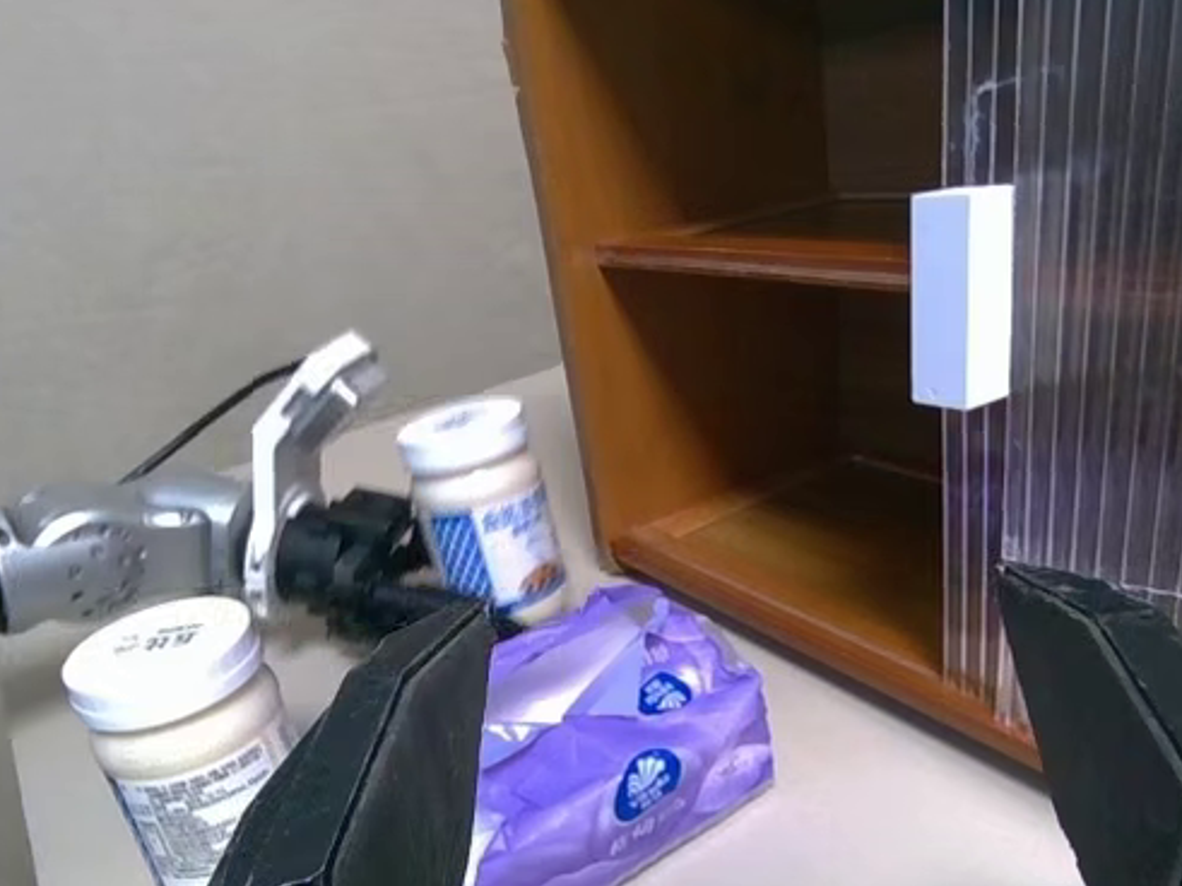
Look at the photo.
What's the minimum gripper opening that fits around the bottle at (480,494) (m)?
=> roughly 0.055 m
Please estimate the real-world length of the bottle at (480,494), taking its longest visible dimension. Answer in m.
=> roughly 0.099 m
